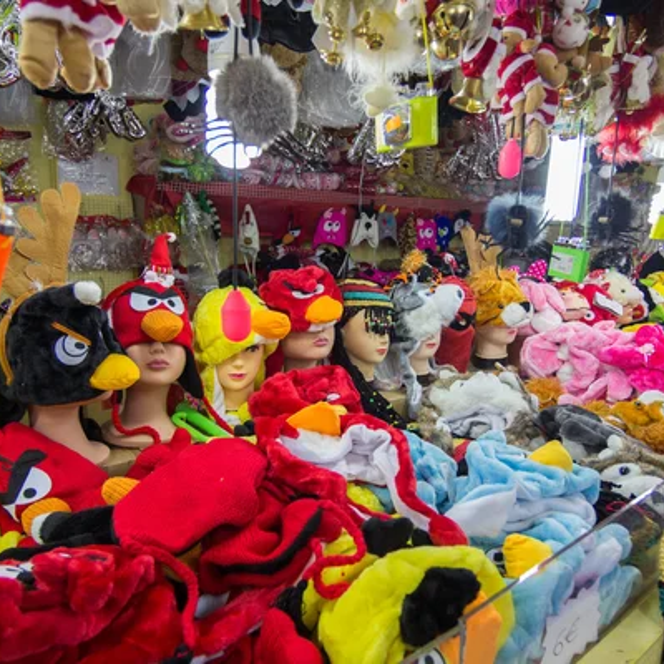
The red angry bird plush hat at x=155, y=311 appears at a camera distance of 1.61 m.
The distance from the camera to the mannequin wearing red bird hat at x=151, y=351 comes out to 1.63 m.
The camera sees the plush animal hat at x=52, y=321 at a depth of 1.42 m.
